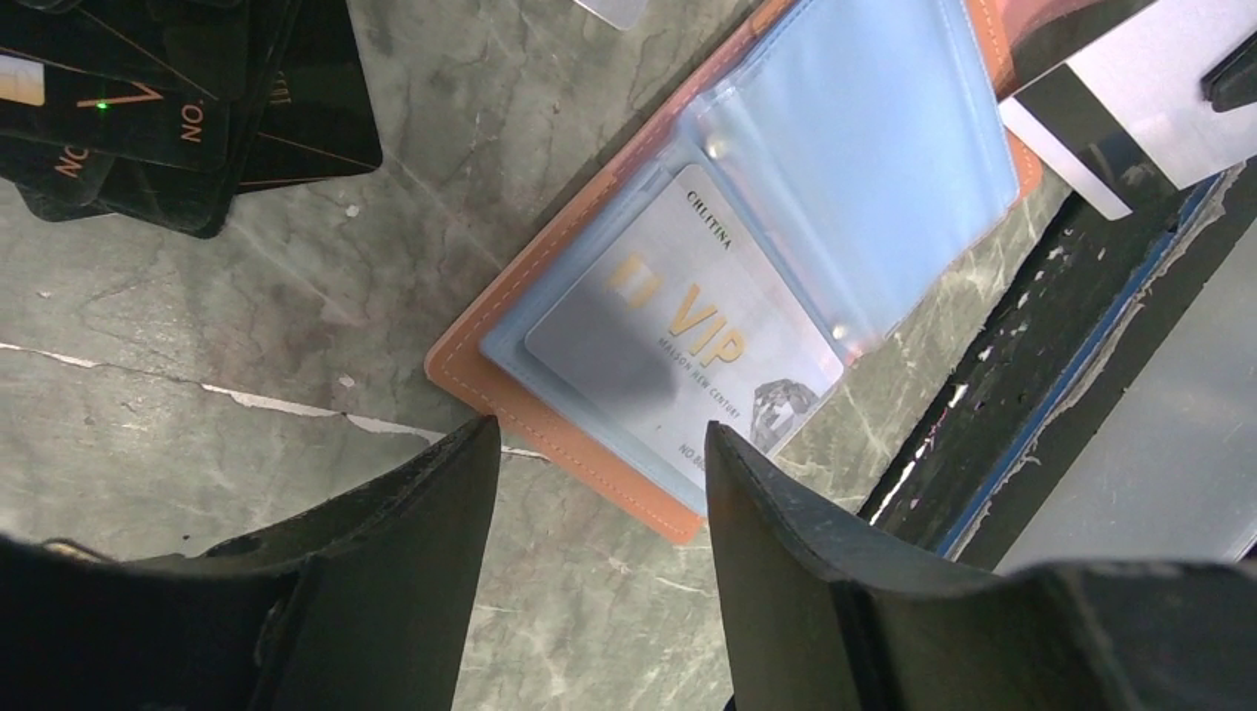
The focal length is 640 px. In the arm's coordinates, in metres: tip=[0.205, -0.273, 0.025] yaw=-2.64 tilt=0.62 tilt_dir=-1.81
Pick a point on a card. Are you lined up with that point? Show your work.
Card: at (678, 336)
Spot straight below the gripper: (589, 420)
Gap right in the picture ≈ 0.023 m
Gap up in the picture ≈ 0.018 m
Picture right, in the arm's axes = (cos(yaw), sin(yaw)) = (cos(-2.64), sin(-2.64)) = (-0.877, -0.481)
Picture up, in the arm's axes = (-sin(yaw), cos(yaw)) = (0.481, -0.877)
Move = gap right × picture right + gap up × picture up = 0.023 × (-0.877, -0.481) + 0.018 × (0.481, -0.877) = (-0.012, -0.027) m
Goal = tip + move = (0.205, -0.273) + (-0.012, -0.027) = (0.193, -0.300) m
Distance to move = √((-0.012)² + (-0.027)²) = 0.030 m
Lined up (within 0.02 m)? 0.030 ≥ 0.02, so no
